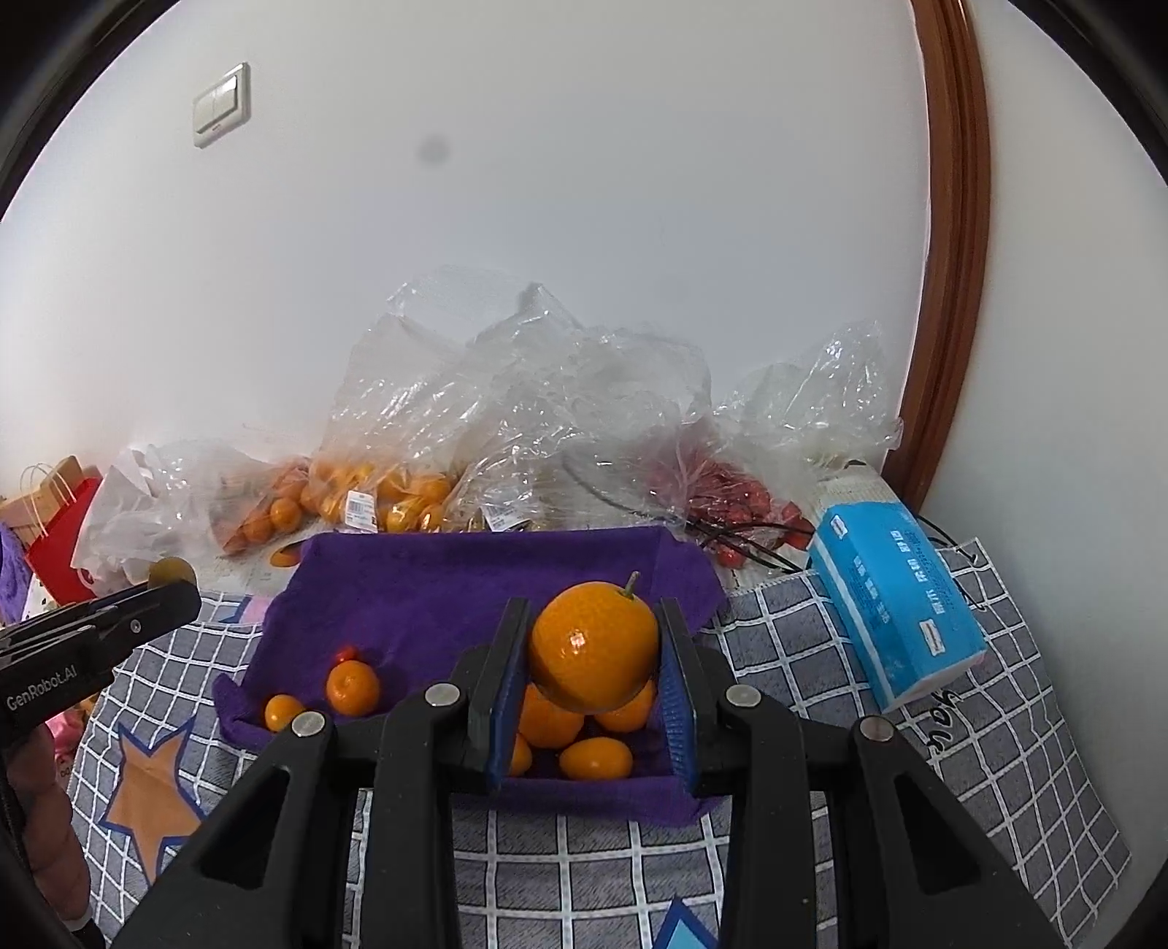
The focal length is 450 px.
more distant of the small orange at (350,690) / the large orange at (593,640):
the small orange
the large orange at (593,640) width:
3.0cm
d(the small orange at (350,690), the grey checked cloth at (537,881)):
17.4cm
